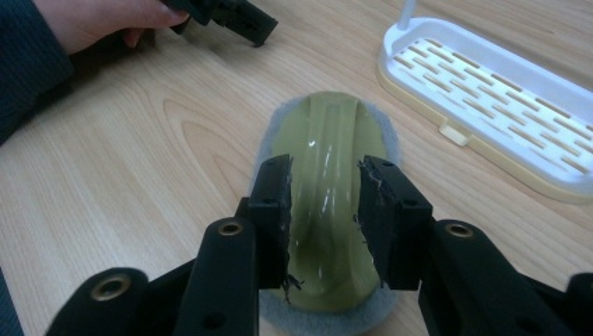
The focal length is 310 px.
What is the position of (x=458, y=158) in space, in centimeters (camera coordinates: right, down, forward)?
(10.2, -0.5, 19.0)

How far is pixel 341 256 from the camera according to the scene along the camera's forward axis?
0.094m

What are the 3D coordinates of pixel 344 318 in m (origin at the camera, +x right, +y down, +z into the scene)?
(0.019, 0.059, 0.119)

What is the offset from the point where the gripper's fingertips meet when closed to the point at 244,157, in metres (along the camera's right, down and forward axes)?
(-0.042, -0.013, 0.082)

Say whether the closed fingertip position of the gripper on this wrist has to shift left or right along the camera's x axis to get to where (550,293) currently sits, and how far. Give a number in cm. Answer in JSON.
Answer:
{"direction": "right", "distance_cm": 4.1}

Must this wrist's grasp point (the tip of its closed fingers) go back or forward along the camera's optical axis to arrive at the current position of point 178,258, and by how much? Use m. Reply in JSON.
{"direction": "forward", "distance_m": 0.048}

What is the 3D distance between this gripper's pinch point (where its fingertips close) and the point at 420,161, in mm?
104

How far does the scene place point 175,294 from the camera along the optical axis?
0.208ft

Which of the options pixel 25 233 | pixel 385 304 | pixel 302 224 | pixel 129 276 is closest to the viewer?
pixel 129 276

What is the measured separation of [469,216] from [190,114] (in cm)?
18.9

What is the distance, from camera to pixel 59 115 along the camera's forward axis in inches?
8.59

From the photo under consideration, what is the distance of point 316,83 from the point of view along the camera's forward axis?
0.753 ft

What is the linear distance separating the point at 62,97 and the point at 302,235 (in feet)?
0.768

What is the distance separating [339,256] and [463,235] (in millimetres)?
38

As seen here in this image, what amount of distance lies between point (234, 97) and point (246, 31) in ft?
0.183

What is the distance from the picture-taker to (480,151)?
18.9 cm

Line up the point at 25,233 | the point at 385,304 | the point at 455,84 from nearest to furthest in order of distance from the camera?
the point at 385,304 → the point at 25,233 → the point at 455,84

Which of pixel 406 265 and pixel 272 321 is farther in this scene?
pixel 272 321

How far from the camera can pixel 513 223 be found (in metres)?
0.167

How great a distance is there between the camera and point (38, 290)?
0.153 meters

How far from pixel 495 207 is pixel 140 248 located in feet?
0.653

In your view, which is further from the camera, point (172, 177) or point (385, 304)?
point (172, 177)

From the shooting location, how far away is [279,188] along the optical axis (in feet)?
0.269

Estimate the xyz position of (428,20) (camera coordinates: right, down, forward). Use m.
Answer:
(0.099, -0.110, 0.226)

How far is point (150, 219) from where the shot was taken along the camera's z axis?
0.567 feet

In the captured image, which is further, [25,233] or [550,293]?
[25,233]

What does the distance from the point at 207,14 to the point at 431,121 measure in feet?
0.545
